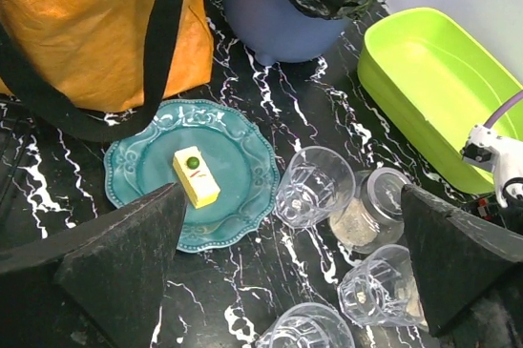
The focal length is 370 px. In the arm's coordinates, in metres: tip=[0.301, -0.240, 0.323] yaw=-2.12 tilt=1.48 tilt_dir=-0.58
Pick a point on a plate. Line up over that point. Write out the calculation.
Plate: pixel (238, 155)
Going straight down, the gripper lands at: (190, 320)
Error right in the picture ≈ 0.028 m
Error up in the picture ≈ 0.203 m
Picture right, in the arm's axes = (cos(yaw), sin(yaw)) = (cos(-2.12), sin(-2.12)) = (-0.522, -0.853)
Picture up, in the arm's axes = (-sin(yaw), cos(yaw)) = (0.853, -0.522)
Move = error right × picture right + error up × picture up = 0.028 × (-0.522, -0.853) + 0.203 × (0.853, -0.522) = (0.159, -0.130) m
Goal = tip + move = (0.301, -0.240) + (0.159, -0.130) = (0.460, -0.370) m
Distance to move = √(0.159² + (-0.130)²) = 0.205 m
Lined up before moving (within 0.02 m)? 0.205 ≥ 0.02, so no
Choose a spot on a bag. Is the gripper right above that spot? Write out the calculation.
Bag: pixel (118, 49)
Going straight down, the gripper lands at: (190, 320)
Error right in the picture ≈ -0.128 m
Error up in the picture ≈ 0.228 m
Picture right, in the arm's axes = (cos(yaw), sin(yaw)) = (cos(-2.12), sin(-2.12)) = (-0.522, -0.853)
Picture up, in the arm's axes = (-sin(yaw), cos(yaw)) = (0.853, -0.522)
Move = error right × picture right + error up × picture up = -0.128 × (-0.522, -0.853) + 0.228 × (0.853, -0.522) = (0.261, -0.010) m
Goal = tip + move = (0.301, -0.240) + (0.261, -0.010) = (0.562, -0.250) m
Distance to move = √(0.261² + (-0.010)²) = 0.261 m
Lined up (within 0.02 m)? 0.261 ≥ 0.02, so no
